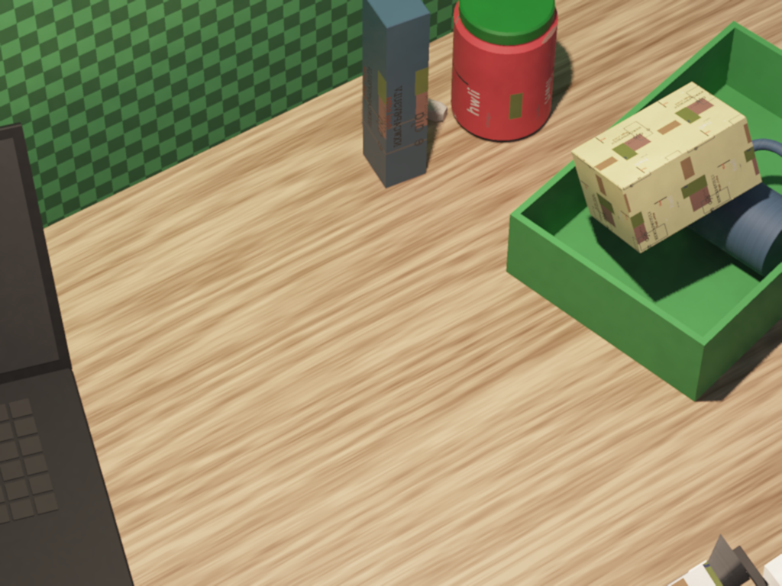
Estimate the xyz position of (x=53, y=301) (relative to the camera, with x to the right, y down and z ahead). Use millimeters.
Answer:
(-269, 7, 2013)

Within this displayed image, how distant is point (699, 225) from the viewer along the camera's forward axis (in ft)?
6.90

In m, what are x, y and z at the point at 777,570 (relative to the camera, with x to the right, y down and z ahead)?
(0.232, 0.166, 1.513)

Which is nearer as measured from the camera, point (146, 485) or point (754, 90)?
point (146, 485)

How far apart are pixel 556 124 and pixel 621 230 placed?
208 millimetres

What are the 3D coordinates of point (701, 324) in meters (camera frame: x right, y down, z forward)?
(0.256, 0.026, 2.081)

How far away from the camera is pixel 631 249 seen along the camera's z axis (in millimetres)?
2131

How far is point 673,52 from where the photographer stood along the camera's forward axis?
2279 millimetres

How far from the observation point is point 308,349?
2.07m

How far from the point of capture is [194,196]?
2168mm

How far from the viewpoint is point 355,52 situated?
2407 millimetres

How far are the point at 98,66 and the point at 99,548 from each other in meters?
0.48

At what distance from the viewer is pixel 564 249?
203.7 cm

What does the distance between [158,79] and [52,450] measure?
1.396 ft

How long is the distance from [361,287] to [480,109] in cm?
19.8

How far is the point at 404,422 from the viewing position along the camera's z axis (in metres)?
2.02

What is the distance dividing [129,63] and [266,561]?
51.9 cm

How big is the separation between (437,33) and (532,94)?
315 millimetres

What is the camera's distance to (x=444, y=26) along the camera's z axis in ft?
8.08

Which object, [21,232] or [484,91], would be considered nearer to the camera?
[21,232]
